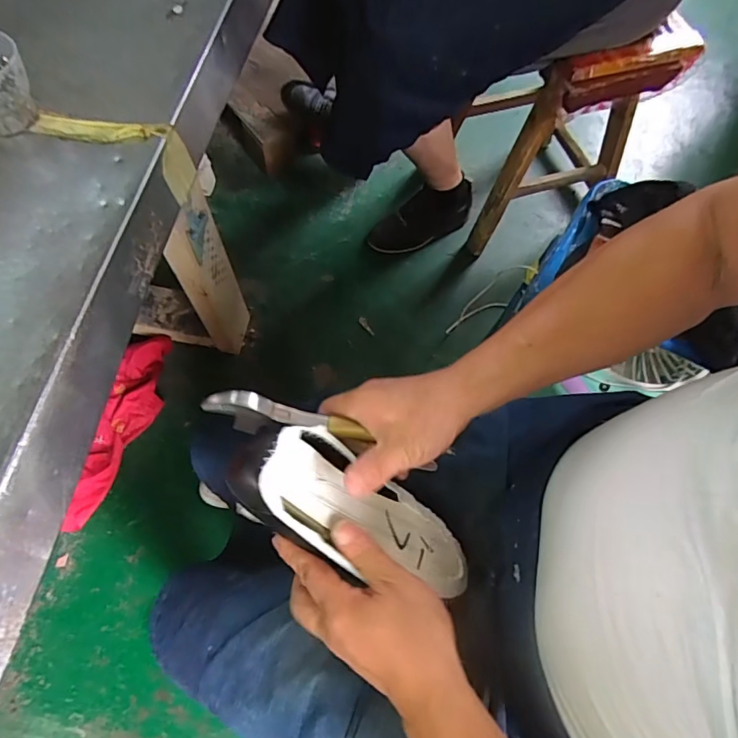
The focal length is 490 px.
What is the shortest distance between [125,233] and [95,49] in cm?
21.1

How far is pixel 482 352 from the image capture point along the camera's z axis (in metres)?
0.367

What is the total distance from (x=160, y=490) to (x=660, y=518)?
0.983 meters

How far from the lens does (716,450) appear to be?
268 millimetres

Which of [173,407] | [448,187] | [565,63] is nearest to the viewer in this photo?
[565,63]

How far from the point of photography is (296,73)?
1.274 metres

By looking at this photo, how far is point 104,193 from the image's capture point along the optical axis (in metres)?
0.385

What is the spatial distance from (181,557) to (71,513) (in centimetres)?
22.5

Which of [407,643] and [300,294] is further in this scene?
[300,294]

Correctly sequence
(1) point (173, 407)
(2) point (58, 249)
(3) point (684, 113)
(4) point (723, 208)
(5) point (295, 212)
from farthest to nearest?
(3) point (684, 113) → (5) point (295, 212) → (1) point (173, 407) → (2) point (58, 249) → (4) point (723, 208)

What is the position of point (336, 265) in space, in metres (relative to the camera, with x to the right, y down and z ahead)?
(-0.081, -0.244, 1.189)

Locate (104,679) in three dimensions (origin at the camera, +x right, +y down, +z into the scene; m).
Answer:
(-0.472, 0.553, 0.835)

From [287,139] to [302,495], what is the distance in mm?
1118

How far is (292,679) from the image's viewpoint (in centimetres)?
38.2

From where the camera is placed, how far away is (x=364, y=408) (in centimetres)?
36.4

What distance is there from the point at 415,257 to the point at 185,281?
59.0 centimetres

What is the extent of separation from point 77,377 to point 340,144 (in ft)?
2.590

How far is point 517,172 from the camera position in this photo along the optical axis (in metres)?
1.040

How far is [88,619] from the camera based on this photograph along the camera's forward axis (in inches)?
34.39

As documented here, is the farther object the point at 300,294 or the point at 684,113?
the point at 684,113

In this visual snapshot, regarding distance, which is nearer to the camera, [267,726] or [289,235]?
[267,726]

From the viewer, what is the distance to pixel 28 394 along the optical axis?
1.050 feet

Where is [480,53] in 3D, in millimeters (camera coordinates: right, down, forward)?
(172, -491, 801)
